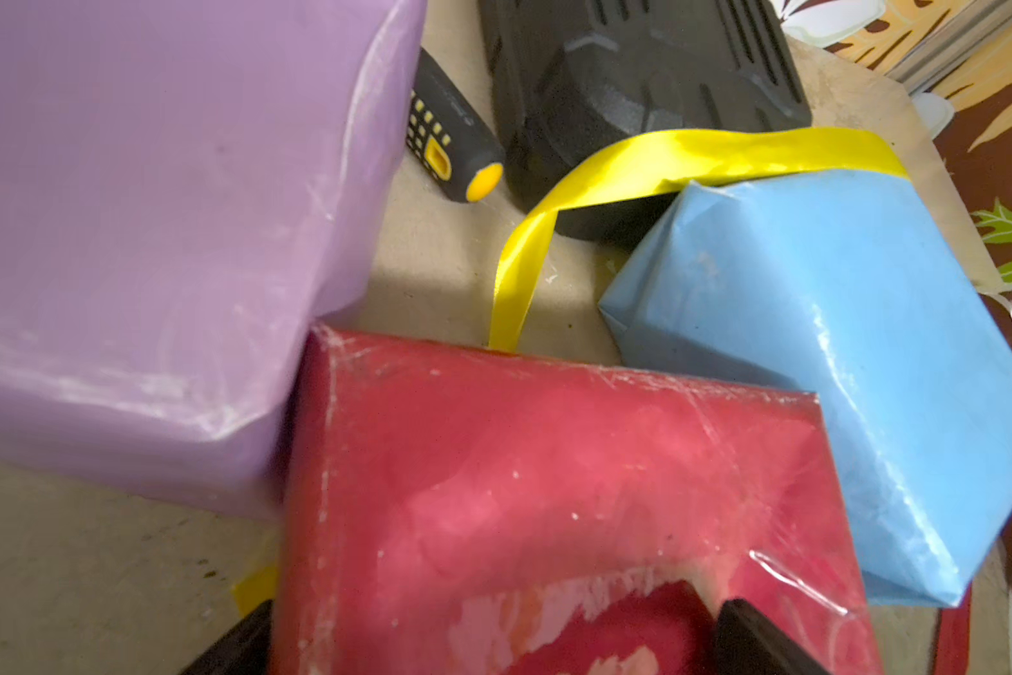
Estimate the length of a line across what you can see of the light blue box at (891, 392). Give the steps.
Actual size ≈ 14.7 cm
Edge pixels: (683, 192), (1011, 508)
Size in pixels = √((1011 - 683)² + (508 - 192)²) = 455 px
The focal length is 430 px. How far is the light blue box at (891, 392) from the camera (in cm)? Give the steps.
Depth = focal length × actual size / size in pixels = 430 × 14.7 / 455 = 13.9 cm
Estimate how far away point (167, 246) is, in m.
0.064
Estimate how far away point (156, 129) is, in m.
0.069
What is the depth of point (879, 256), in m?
0.157
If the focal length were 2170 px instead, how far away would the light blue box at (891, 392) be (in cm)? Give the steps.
Depth = focal length × actual size / size in pixels = 2170 × 14.7 / 455 = 70.1 cm
